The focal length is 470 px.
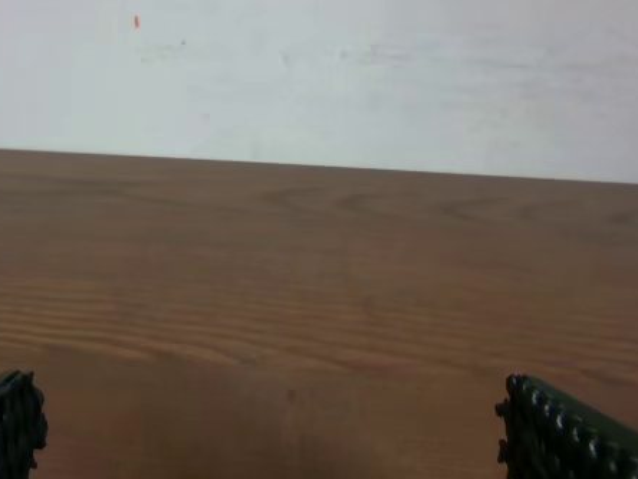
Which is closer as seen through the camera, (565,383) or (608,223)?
(565,383)

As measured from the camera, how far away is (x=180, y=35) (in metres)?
0.521

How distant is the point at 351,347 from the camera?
1.114 feet

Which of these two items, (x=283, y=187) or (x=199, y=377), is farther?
(x=283, y=187)

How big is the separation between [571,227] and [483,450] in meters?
0.334

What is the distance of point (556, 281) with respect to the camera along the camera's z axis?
1.430ft

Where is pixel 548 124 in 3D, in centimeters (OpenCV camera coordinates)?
(28.4, -14.3, 60.2)

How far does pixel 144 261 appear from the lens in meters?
0.402

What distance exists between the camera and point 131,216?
46.5 centimetres

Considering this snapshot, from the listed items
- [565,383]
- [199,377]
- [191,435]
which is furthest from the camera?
[565,383]

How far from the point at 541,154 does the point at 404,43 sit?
0.235m

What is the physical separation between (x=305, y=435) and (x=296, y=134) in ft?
1.318

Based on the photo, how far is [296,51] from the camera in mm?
538

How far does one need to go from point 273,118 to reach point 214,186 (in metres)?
0.116

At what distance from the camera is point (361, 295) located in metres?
0.392

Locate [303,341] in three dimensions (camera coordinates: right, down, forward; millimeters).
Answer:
(-12, 74, 339)

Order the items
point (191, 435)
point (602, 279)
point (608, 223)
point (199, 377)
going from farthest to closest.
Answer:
point (608, 223) > point (602, 279) > point (199, 377) > point (191, 435)

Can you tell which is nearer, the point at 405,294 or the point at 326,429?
the point at 326,429

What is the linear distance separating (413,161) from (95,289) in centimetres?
41.9

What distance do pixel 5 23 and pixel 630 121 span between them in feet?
2.493

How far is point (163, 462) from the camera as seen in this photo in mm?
249

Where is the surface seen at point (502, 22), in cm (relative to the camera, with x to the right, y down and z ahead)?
(20.5, -24.4, 53.7)

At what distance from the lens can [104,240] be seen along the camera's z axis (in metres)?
0.422
